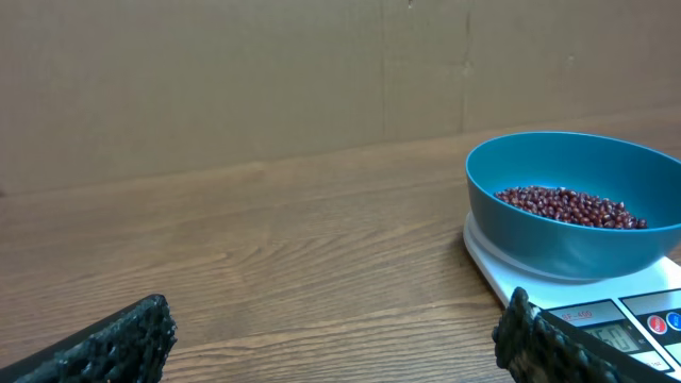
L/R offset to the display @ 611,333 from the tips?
right by 194 millimeters
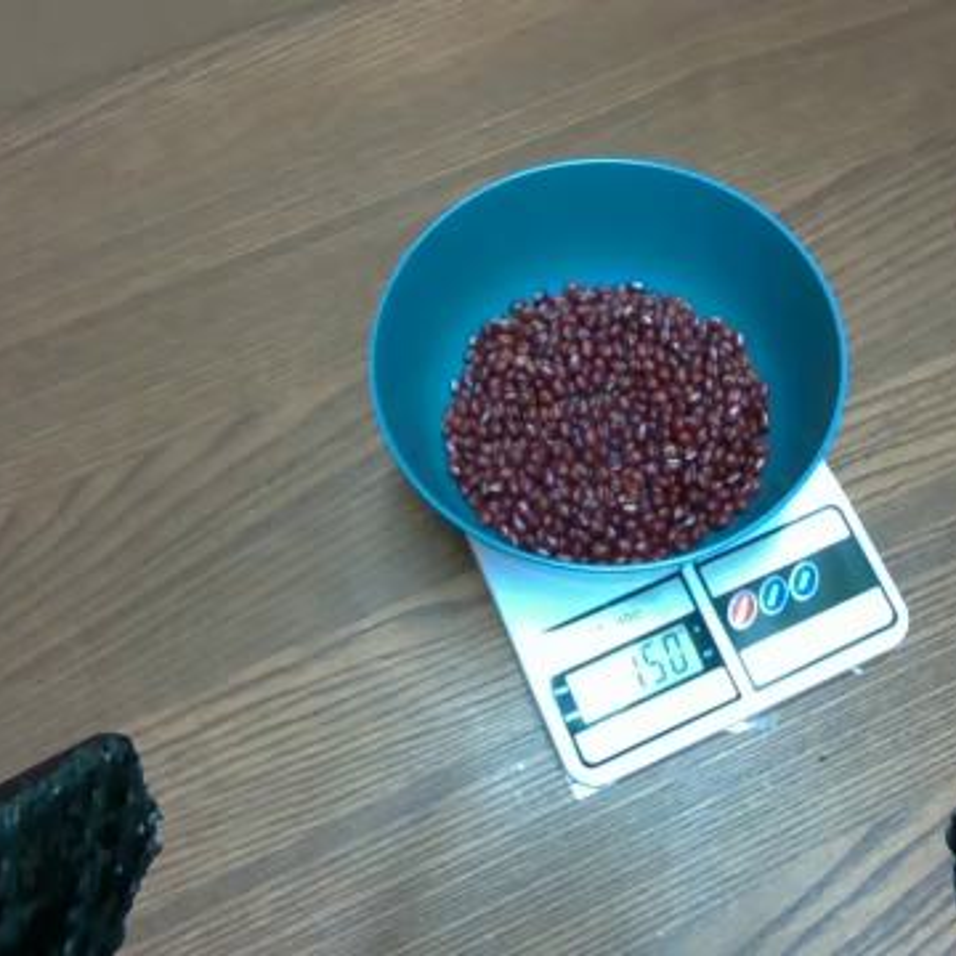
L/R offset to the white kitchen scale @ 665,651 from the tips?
right by 38 millimeters
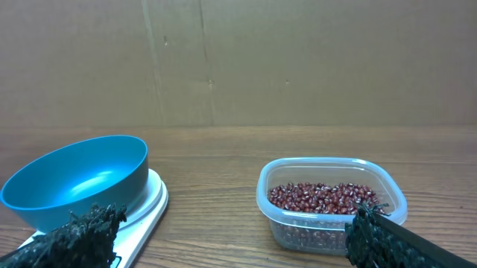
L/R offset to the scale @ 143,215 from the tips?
left by 127 millimeters
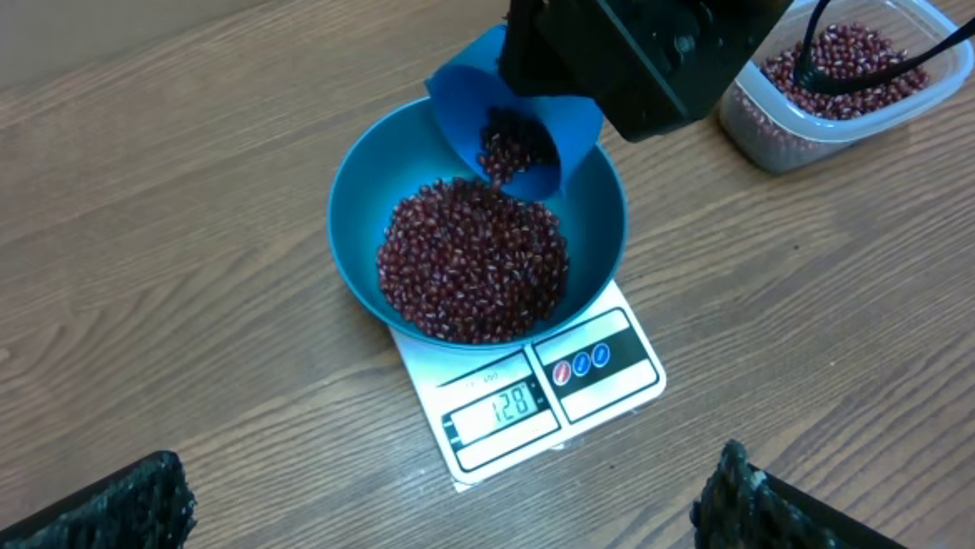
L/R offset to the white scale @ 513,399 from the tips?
right by 38 millimeters
